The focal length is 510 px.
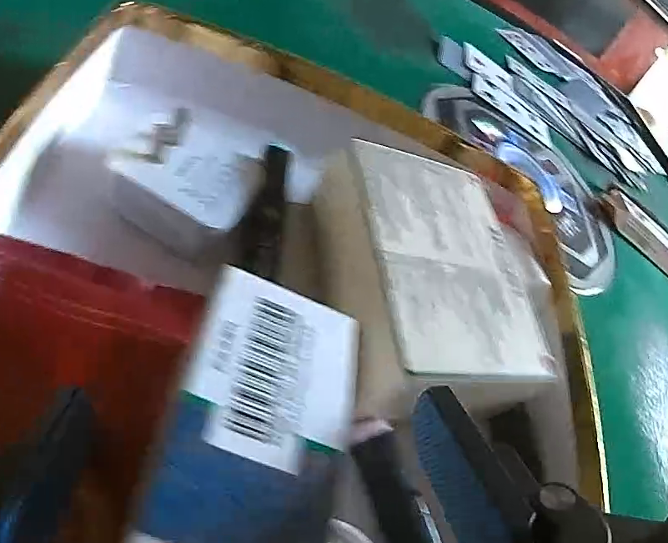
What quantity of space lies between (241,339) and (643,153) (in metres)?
0.699

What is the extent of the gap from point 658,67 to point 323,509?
7.890ft

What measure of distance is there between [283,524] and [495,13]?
72.0cm

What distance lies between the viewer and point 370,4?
427 mm

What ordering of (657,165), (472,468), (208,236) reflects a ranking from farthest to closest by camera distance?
(657,165) > (208,236) > (472,468)

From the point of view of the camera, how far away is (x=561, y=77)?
0.590m

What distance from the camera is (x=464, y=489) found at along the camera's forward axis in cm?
8.7

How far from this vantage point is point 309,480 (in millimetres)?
93

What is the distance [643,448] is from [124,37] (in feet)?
1.176

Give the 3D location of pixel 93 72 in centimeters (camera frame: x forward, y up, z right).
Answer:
(18.2, 8.2, -9.6)

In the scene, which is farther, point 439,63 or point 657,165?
point 657,165

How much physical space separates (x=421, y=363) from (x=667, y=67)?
7.792 ft

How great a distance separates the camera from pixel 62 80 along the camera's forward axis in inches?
6.18

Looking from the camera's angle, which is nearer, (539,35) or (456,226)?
(456,226)

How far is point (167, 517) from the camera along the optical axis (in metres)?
0.077

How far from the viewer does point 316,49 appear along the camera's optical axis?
32.6 cm

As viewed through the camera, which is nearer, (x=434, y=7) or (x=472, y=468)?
(x=472, y=468)

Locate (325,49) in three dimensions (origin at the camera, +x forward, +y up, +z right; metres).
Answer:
(0.332, 0.152, -0.002)

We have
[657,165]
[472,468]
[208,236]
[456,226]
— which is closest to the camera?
[472,468]

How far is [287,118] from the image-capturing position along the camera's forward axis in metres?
0.232

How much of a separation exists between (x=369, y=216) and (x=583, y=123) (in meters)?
0.449

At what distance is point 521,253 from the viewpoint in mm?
233

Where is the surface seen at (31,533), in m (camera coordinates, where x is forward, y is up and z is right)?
(0.066, -0.044, -0.048)
